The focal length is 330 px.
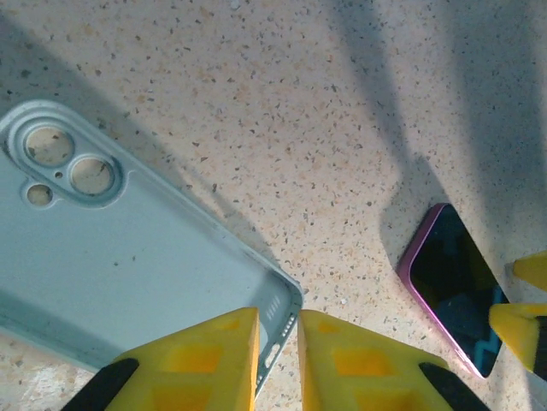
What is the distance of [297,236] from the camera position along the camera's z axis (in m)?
0.183

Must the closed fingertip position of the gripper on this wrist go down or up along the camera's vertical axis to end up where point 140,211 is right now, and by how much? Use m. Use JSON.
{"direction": "up", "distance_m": 0.032}

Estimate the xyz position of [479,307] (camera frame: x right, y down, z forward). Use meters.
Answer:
(0.165, 0.082, 0.265)

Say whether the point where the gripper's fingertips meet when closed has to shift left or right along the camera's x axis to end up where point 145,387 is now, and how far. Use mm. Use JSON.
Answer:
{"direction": "left", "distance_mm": 23}

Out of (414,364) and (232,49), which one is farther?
(232,49)

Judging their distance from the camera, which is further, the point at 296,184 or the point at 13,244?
the point at 296,184

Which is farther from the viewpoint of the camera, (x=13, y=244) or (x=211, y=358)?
(x=13, y=244)

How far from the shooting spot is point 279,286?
0.574ft

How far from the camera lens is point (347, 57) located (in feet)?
0.672

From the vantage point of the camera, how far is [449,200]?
0.259m

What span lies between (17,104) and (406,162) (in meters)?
0.218

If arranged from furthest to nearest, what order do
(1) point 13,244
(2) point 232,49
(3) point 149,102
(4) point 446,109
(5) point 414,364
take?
(4) point 446,109 → (2) point 232,49 → (3) point 149,102 → (1) point 13,244 → (5) point 414,364

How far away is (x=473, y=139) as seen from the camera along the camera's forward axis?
278 millimetres

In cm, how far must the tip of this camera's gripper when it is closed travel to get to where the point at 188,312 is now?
7.1

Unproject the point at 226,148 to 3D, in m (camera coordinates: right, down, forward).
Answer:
(-0.023, -0.027, 0.162)

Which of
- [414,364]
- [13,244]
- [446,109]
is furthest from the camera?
[446,109]

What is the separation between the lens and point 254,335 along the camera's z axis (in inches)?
3.01

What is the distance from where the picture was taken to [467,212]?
271mm

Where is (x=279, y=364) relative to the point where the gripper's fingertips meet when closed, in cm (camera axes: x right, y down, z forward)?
(0.2, 5.0, 8.3)

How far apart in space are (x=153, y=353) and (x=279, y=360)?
125mm

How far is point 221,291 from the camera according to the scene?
0.159 metres

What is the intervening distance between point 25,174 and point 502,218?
353mm

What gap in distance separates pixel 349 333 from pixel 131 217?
102 millimetres

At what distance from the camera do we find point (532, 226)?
1.092ft

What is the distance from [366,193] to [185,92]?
0.123 metres

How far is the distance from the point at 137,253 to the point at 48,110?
64 mm

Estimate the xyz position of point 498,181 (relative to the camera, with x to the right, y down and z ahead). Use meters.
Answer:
(0.204, -0.021, 0.299)
